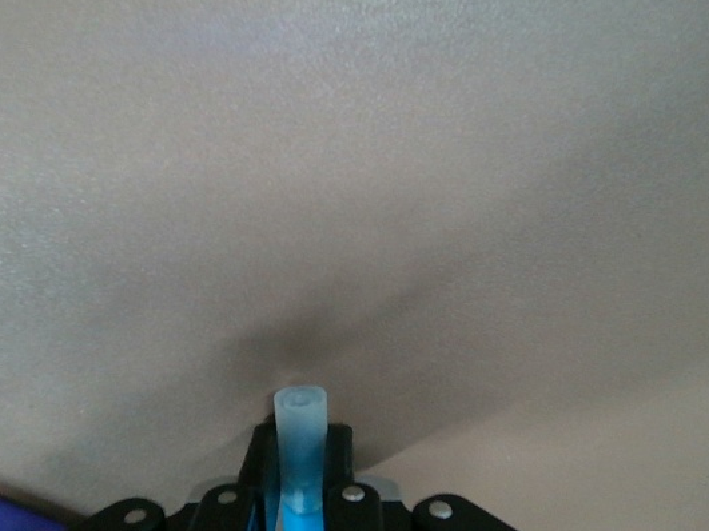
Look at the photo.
depth of the point at x=407, y=482
Tell me briefly.
Answer: 6.5 inches from the camera.
The point at x=194, y=491 from the point at x=552, y=234, distance? Tell me briefly.
Answer: Around 5.2 inches, point to point.
Could you estimate how far the point at x=337, y=83 is from the camera? Tell me briefly.
Answer: Approximately 5.2 inches.
does the point at x=255, y=487 sit closer to the lens than the point at x=194, y=491 does
Answer: Yes
